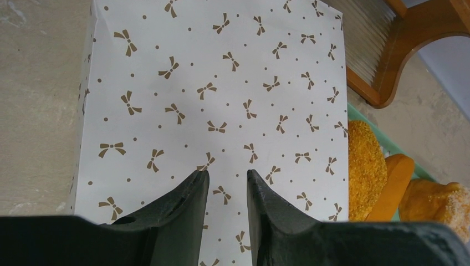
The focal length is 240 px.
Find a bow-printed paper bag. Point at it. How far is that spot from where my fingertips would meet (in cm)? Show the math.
Where the fingertips would meet: pixel (226, 174), depth ≈ 14.8 cm
Bow-printed paper bag: pixel (213, 94), depth ≈ 20.8 cm
Forward = object depth − fingertip depth = 20.8 − 14.8 = 6.0 cm
Right of the fingertips ≈ -1.5 cm
Down from the fingertips ≈ -6.0 cm
Straight-line distance = √(forward² + right² + down²) = √(6.0² + (-1.5)² + (-6.0)²) = 8.6 cm
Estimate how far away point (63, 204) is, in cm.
22.0
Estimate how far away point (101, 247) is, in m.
0.038
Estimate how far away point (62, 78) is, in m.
0.215
